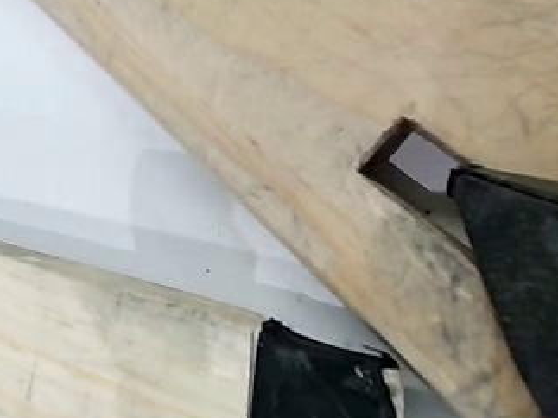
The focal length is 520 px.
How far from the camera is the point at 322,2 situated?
10.7cm

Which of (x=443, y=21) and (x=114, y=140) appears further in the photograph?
(x=114, y=140)

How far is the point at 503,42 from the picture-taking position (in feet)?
0.32

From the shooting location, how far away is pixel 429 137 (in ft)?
0.33

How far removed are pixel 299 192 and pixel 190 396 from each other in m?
0.05

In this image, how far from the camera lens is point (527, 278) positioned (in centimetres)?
7.8

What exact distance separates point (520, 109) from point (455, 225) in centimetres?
2.3

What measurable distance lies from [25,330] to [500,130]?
0.11 m

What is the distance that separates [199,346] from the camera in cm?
10.8

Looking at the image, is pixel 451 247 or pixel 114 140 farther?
pixel 114 140

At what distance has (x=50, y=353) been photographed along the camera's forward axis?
11.6 cm

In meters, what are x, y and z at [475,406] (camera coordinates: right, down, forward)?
(0.030, 0.031, 0.086)

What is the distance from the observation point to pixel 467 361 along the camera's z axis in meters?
0.09

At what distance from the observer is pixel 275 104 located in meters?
0.10

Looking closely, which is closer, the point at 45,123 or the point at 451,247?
the point at 451,247

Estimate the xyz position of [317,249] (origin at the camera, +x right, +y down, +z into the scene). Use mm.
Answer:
(7, 7, 99)

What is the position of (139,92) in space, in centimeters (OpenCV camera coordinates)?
(-3.0, -2.5, 10.9)

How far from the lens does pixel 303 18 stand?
10.8 cm

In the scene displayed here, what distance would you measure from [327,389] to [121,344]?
0.04m

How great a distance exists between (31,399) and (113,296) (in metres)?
0.03

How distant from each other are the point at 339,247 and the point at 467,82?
39mm
